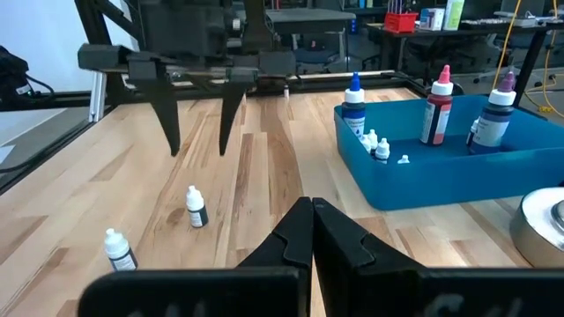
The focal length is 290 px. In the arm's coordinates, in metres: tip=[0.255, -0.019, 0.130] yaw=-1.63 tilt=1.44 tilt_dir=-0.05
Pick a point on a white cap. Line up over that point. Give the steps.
White cap: at (195, 199)
Where the gripper would land: below the picture
Offset right in the picture ≈ -0.113 m
Offset up in the picture ≈ 0.160 m
Picture right, in the arm's axes = (cos(yaw), sin(yaw)) = (cos(-1.63), sin(-1.63)) = (-0.059, -0.998)
Picture up, in the arm's axes = (-sin(yaw), cos(yaw)) = (0.998, -0.059)
Move = offset right * picture right + offset up * picture up = -0.113 * (-0.059, -0.998) + 0.160 * (0.998, -0.059) = (0.166, 0.103) m
Target = tip + move = (0.255, -0.019) + (0.166, 0.103) = (0.421, 0.084) m
Distance to move = sqrt(0.166^2 + 0.103^2) = 0.195 m
Lined up to begin with (within 0.02 m)? 0.195 >= 0.02, so no
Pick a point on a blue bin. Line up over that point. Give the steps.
Blue bin: at (449, 176)
Where the gripper would land: below the picture
Offset right in the picture ≈ 0.159 m
Offset up in the picture ≈ 0.173 m
Picture right, in the arm's axes = (cos(yaw), sin(yaw)) = (cos(-1.63), sin(-1.63)) = (-0.059, -0.998)
Picture up, in the arm's axes = (-sin(yaw), cos(yaw)) = (0.998, -0.059)
Move = offset right * picture right + offset up * picture up = 0.159 * (-0.059, -0.998) + 0.173 * (0.998, -0.059) = (0.163, -0.169) m
Target = tip + move = (0.255, -0.019) + (0.163, -0.169) = (0.418, -0.188) m
Distance to move = sqrt(0.163^2 + (-0.169)^2) = 0.235 m
Lined up to begin with (within 0.02 m)? 0.235 >= 0.02, so no
